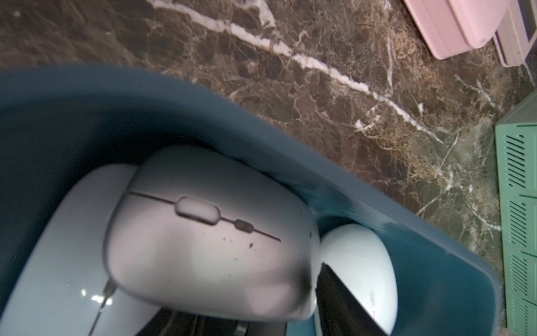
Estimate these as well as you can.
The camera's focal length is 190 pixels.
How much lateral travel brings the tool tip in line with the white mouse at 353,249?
Taken left-right from the claw, the white mouse at 353,249 is located 0.055 meters to the right.
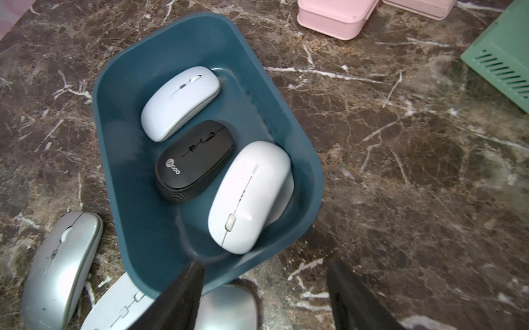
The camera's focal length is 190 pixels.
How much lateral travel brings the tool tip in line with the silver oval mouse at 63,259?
Taken left-right from the claw, the silver oval mouse at 63,259 is located 0.206 meters to the left.
